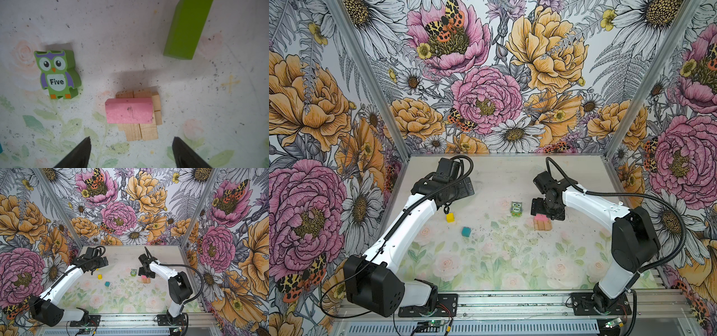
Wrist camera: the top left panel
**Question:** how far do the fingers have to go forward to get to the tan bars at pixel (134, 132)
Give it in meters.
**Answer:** 0.039

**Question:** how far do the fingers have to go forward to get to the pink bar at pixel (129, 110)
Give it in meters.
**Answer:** 0.032

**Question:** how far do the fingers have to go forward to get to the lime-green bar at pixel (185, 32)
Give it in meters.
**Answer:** 0.058

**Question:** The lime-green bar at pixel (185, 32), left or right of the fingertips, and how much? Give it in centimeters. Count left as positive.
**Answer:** -6.1

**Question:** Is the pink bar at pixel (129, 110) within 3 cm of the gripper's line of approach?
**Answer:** yes

